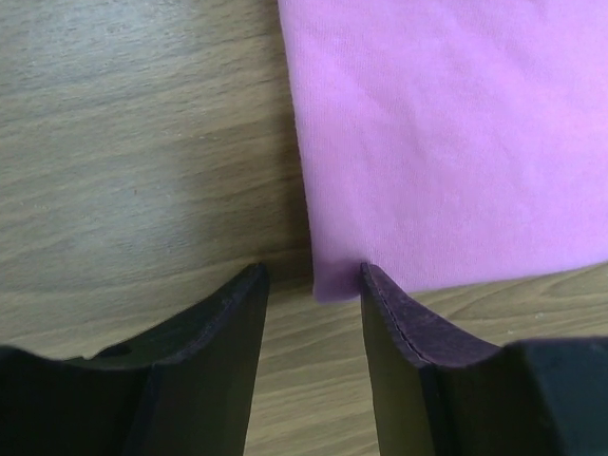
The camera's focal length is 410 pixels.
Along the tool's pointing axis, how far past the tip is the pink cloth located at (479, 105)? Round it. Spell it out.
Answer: one inch
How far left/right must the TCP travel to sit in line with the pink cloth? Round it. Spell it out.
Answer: two inches to the right
